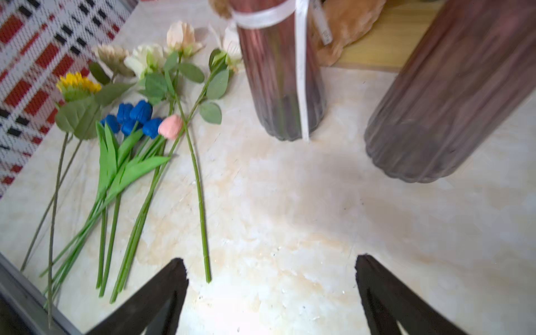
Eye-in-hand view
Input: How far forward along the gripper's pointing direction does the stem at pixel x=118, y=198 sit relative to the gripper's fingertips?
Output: 21.6 centimeters.
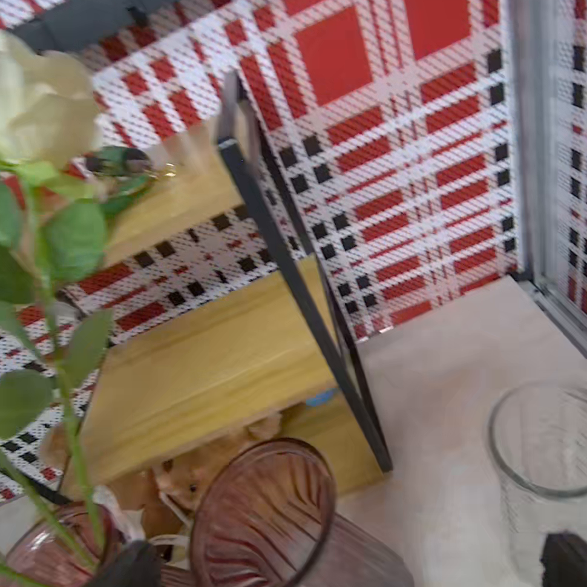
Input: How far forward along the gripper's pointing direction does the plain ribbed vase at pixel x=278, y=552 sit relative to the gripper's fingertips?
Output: 12.8 centimeters.
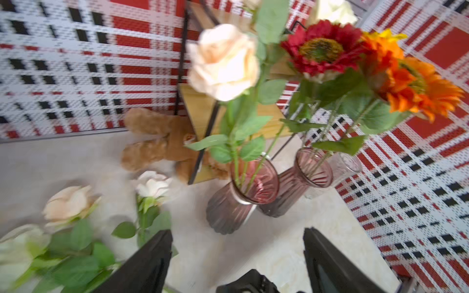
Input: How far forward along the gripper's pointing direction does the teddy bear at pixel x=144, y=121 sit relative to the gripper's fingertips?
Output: 31.2 centimeters.
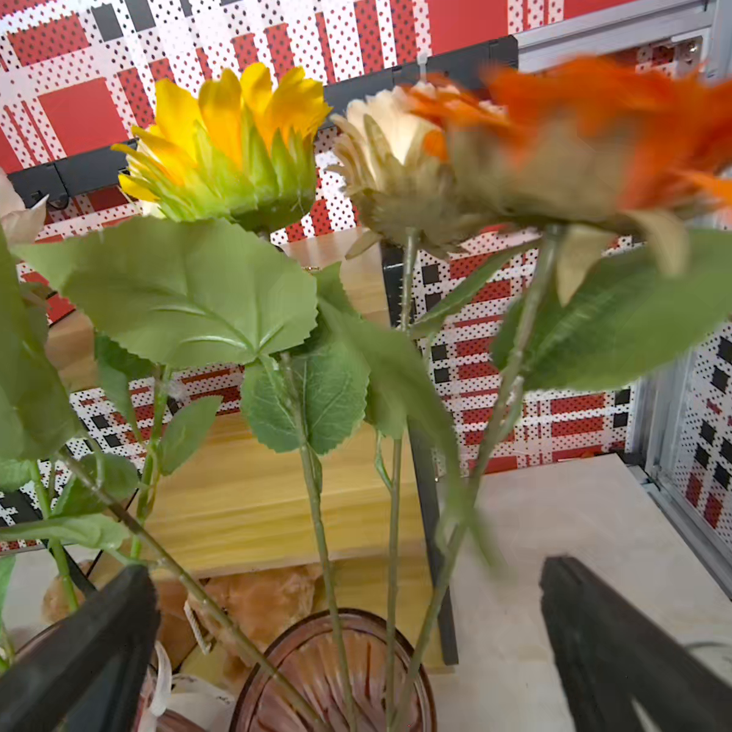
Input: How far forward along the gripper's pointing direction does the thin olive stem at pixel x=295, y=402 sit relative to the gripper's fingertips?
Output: 9.5 centimeters.
